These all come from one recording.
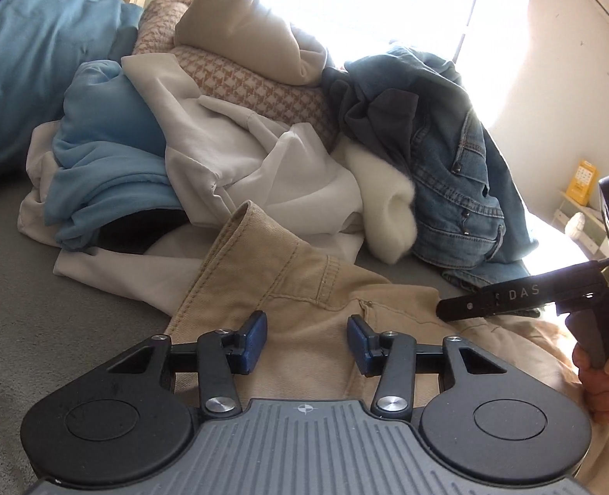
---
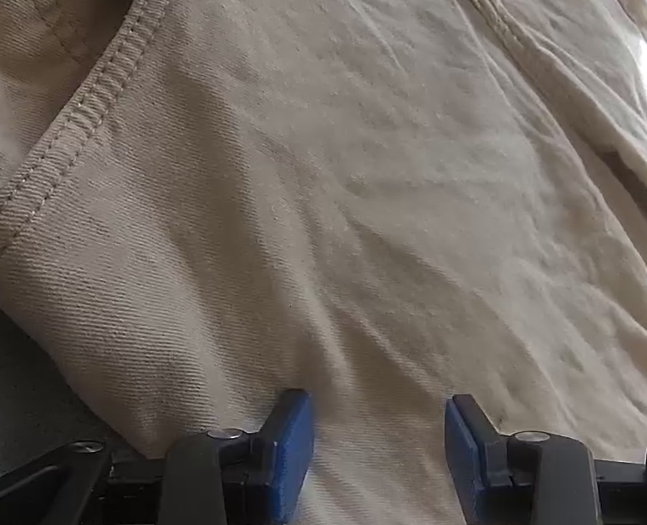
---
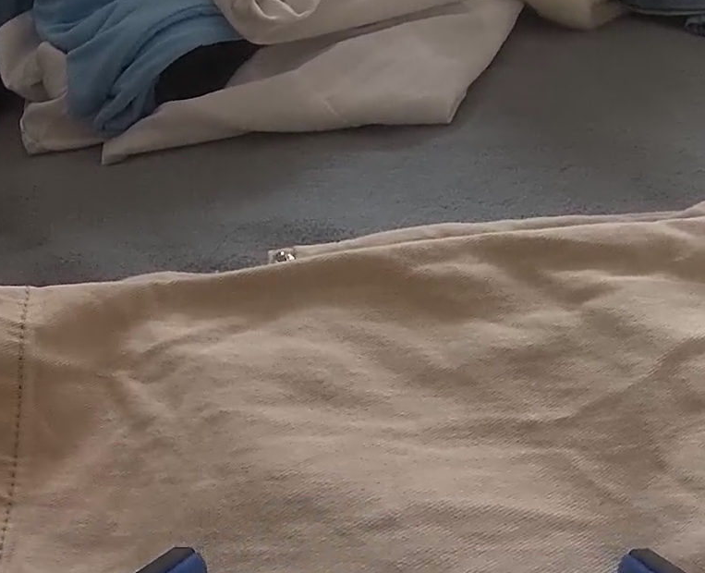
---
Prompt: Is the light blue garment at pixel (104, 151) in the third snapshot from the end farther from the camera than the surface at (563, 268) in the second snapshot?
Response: no

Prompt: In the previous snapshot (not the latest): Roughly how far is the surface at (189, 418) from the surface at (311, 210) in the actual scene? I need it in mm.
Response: approx. 63 millimetres

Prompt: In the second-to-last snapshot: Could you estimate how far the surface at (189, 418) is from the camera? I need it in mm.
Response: approx. 130 millimetres

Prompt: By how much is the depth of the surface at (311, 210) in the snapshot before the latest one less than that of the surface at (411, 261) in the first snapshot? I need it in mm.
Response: 104 millimetres

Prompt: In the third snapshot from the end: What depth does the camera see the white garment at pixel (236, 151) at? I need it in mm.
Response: approx. 182 millimetres

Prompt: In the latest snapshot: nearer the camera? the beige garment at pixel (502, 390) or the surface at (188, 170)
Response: the beige garment at pixel (502, 390)

